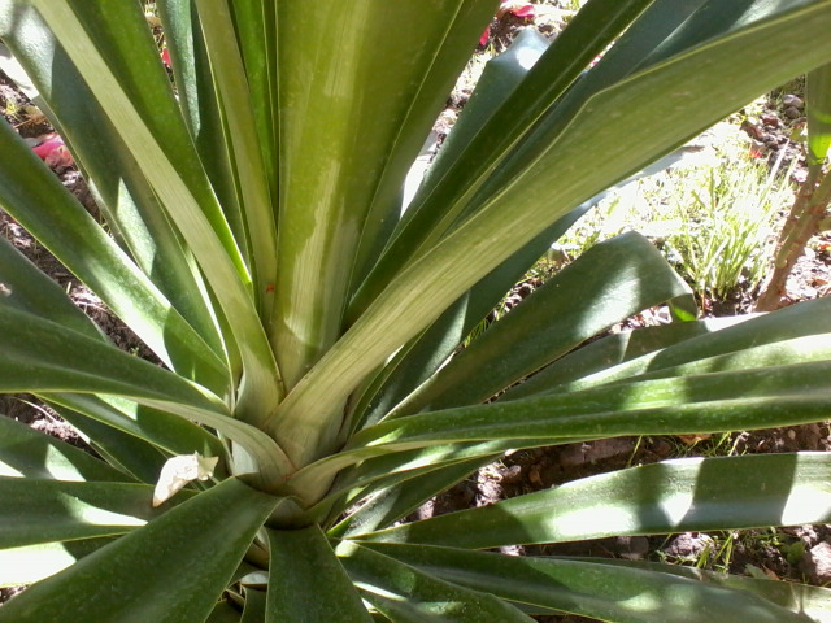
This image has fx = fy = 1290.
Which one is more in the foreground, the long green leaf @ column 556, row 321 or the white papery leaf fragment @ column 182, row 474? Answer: Between the long green leaf @ column 556, row 321 and the white papery leaf fragment @ column 182, row 474, the one closer to the camera is the white papery leaf fragment.
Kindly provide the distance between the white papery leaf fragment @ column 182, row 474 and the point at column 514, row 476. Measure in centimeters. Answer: The actual distance between the white papery leaf fragment @ column 182, row 474 and the point at column 514, row 476 is close to 56.3 cm.
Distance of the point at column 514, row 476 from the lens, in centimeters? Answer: The camera sees the point at column 514, row 476 at a depth of 135.2 cm.
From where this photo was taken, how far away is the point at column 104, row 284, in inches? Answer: Measured from the camera, the point at column 104, row 284 is 36.8 in away.
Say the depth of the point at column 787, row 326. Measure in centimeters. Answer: The depth of the point at column 787, row 326 is 91.6 cm.
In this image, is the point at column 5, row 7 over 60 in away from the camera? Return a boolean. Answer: false
